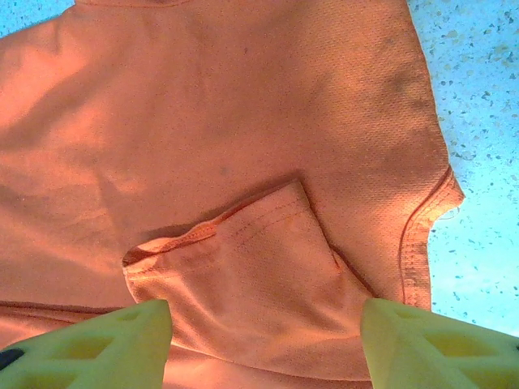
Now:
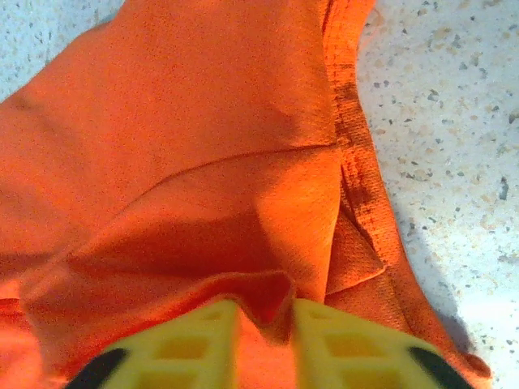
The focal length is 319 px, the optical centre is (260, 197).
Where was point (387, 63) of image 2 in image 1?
[453, 67]
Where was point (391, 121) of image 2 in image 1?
[450, 112]
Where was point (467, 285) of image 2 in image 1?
[490, 243]
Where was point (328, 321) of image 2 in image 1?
on the gripper
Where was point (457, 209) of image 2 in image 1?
[491, 184]
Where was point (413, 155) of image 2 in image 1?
[463, 139]
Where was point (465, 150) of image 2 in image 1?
[504, 139]
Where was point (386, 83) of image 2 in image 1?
[451, 82]
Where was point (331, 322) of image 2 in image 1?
on the gripper
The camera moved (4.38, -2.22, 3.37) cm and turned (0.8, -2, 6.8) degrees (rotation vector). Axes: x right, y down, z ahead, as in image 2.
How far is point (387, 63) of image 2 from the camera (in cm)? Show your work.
Match in image 1: (453, 67)
Lens distortion: small
With the camera's turn undone = (453, 67) rotated by (-0.8, 2, -6.8) degrees = (450, 47)
Parallax in x = 450 − 387 = 63 px
Pixels from centre = 450 − 260 = 190 px
Depth = (focal length × move right − pixels from centre × move ahead) ÷ parallax = (319 × 4.38 − 190 × 3.37) ÷ 63 = (1397.22 − 640.3) ÷ 63 = 756.92 ÷ 63 = 12.0 cm
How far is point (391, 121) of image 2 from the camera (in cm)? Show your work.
Match in image 1: (450, 112)
Lens distortion: small
With the camera's turn undone = (450, 112) rotated by (-0.8, 2, -6.8) degrees = (453, 92)
Parallax in x = 453 − 391 = 62 px
Pixels from centre = 453 − 260 = 193 px
Depth = (focal length × move right − pixels from centre × move ahead) ÷ parallax = (319 × 4.38 − 193 × 3.37) ÷ 62 = (1397.22 − 650.41) ÷ 62 = 746.81 ÷ 62 = 12.0 cm
